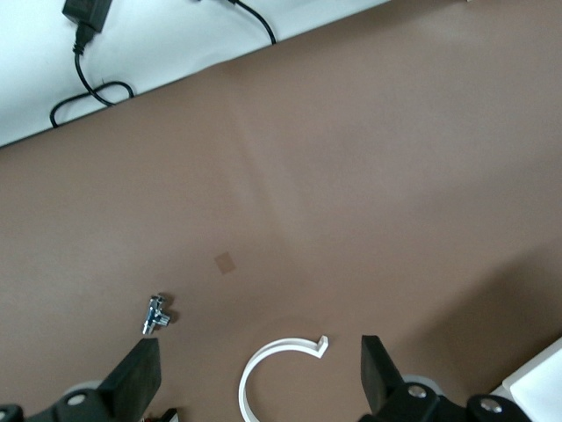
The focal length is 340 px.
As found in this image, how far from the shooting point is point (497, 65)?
20.11 inches

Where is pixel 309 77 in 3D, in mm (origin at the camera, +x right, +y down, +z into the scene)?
(39, -206, 511)

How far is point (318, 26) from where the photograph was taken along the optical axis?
509 millimetres

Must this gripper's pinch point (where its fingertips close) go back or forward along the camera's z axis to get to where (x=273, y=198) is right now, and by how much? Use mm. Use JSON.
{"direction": "forward", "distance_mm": 353}

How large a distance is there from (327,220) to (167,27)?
1.226 ft

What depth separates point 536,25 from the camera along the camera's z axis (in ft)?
1.669

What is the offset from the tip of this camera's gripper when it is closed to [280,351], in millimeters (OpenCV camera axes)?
(5, 148, 360)

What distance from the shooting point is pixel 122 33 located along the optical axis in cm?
50.1

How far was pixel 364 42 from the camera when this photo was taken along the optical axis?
0.510m

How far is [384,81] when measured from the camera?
51.2cm

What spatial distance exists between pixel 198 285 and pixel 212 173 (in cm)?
17.2

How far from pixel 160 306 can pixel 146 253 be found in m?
0.083

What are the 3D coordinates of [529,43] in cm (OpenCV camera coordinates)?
(37.1, -25.8, 51.0)

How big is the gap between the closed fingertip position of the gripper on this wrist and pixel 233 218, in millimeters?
364

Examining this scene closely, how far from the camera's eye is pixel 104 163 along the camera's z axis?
0.515m

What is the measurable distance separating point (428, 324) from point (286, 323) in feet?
0.723

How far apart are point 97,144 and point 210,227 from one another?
21.3 centimetres

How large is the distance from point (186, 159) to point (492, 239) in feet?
1.585

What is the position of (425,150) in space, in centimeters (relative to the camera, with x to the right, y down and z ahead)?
(21.5, -9.7, 51.5)

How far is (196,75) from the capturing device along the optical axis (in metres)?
0.511

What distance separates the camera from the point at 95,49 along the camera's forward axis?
1.644 feet

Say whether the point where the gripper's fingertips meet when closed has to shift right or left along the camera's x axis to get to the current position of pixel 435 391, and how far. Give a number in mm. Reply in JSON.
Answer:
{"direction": "right", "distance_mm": 57}
